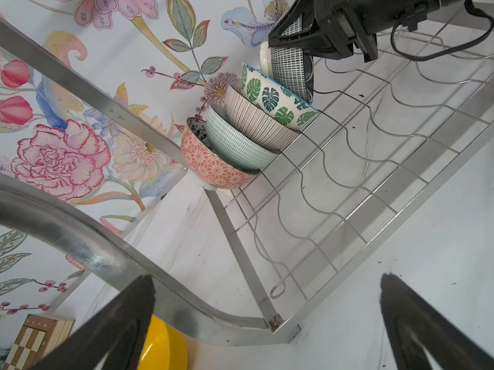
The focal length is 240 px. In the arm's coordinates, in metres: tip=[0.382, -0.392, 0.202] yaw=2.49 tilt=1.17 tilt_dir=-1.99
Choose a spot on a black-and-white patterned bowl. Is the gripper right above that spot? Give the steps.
Black-and-white patterned bowl: at (292, 64)
Going straight down, the gripper lands at: (361, 321)
Gap right in the image ≈ 0.004 m
Gap up in the image ≈ 0.224 m
Image right, in the arm's axes = (cos(yaw), sin(yaw)) = (cos(2.49), sin(2.49)) = (-0.795, 0.606)
Image up, in the arm's axes = (-sin(yaw), cos(yaw)) = (-0.606, -0.795)
Move = gap right · image right + gap up · image up = 0.004 · (-0.795, 0.606) + 0.224 · (-0.606, -0.795) = (-0.139, -0.176) m
New position = tip + move = (0.382, -0.392) + (-0.139, -0.176) = (0.243, -0.568) m
Distance to move = √((-0.139)² + (-0.176)²) = 0.224 m
Lined up (within 0.02 m)? 0.224 ≥ 0.02, so no
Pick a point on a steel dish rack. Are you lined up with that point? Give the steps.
Steel dish rack: at (407, 155)
Going straight down, the gripper lands at: (361, 321)
Gap right in the image ≈ 0.092 m
Gap up in the image ≈ 0.152 m
Image right, in the arm's axes = (cos(yaw), sin(yaw)) = (cos(2.49), sin(2.49)) = (-0.795, 0.606)
Image up, in the arm's axes = (-sin(yaw), cos(yaw)) = (-0.606, -0.795)
Move = gap right · image right + gap up · image up = 0.092 · (-0.795, 0.606) + 0.152 · (-0.606, -0.795) = (-0.165, -0.065) m
New position = tip + move = (0.382, -0.392) + (-0.165, -0.065) = (0.217, -0.457) m
Distance to move = √((-0.165)² + (-0.065)²) = 0.177 m
Lined up (within 0.02 m)? 0.177 ≥ 0.02, so no
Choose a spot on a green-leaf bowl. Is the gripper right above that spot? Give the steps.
Green-leaf bowl: at (272, 97)
Going straight down, the gripper lands at: (361, 321)
Gap right in the image ≈ -0.028 m
Gap up in the image ≈ 0.200 m
Image right, in the arm's axes = (cos(yaw), sin(yaw)) = (cos(2.49), sin(2.49)) = (-0.795, 0.606)
Image up, in the arm's axes = (-sin(yaw), cos(yaw)) = (-0.606, -0.795)
Move = gap right · image right + gap up · image up = -0.028 · (-0.795, 0.606) + 0.200 · (-0.606, -0.795) = (-0.099, -0.176) m
New position = tip + move = (0.382, -0.392) + (-0.099, -0.176) = (0.283, -0.568) m
Distance to move = √((-0.099)² + (-0.176)²) = 0.202 m
Lined up (within 0.02 m)? 0.202 ≥ 0.02, so no
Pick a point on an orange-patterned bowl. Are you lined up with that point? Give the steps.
Orange-patterned bowl: at (215, 166)
Going straight down, the gripper lands at: (361, 321)
Gap right in the image ≈ -0.108 m
Gap up in the image ≈ 0.140 m
Image right, in the arm's axes = (cos(yaw), sin(yaw)) = (cos(2.49), sin(2.49)) = (-0.795, 0.606)
Image up, in the arm's axes = (-sin(yaw), cos(yaw)) = (-0.606, -0.795)
Move = gap right · image right + gap up · image up = -0.108 · (-0.795, 0.606) + 0.140 · (-0.606, -0.795) = (0.001, -0.177) m
New position = tip + move = (0.382, -0.392) + (0.001, -0.177) = (0.383, -0.569) m
Distance to move = √(0.001² + (-0.177)²) = 0.177 m
Lined up (within 0.02 m)? 0.177 ≥ 0.02, so no
